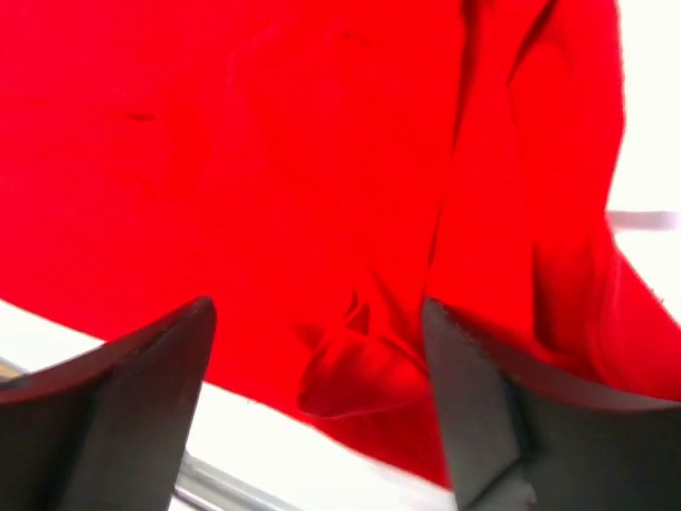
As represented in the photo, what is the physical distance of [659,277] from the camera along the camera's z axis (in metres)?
0.145

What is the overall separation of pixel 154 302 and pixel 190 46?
0.136 m

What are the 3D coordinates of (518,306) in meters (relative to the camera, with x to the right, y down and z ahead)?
(0.062, 0.018, 0.152)

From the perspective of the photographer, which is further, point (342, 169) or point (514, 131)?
point (342, 169)

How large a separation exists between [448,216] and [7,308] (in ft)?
1.096

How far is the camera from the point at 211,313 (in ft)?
0.476

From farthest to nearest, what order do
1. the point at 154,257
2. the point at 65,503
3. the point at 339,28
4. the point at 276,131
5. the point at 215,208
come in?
the point at 154,257 → the point at 215,208 → the point at 276,131 → the point at 339,28 → the point at 65,503

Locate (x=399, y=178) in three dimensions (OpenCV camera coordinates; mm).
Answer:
(23, -30, 174)

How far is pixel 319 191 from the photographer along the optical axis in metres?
0.190

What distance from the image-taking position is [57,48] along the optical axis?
0.827ft

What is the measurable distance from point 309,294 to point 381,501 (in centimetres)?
10.1

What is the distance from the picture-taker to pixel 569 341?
0.146 metres

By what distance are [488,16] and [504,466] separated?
0.464ft

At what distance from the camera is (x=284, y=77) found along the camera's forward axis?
0.189 meters

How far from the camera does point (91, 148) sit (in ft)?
0.824

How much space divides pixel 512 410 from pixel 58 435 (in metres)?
0.073

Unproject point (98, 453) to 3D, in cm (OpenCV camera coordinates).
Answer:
(-4.3, 3.5, 7.6)

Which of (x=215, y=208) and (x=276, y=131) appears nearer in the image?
(x=276, y=131)

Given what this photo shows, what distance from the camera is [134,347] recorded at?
0.313 feet

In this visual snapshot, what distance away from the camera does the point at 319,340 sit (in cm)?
19.7

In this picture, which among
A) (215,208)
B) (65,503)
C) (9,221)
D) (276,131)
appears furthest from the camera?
(9,221)

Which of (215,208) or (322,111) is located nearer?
(322,111)

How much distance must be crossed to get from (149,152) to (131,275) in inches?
2.83
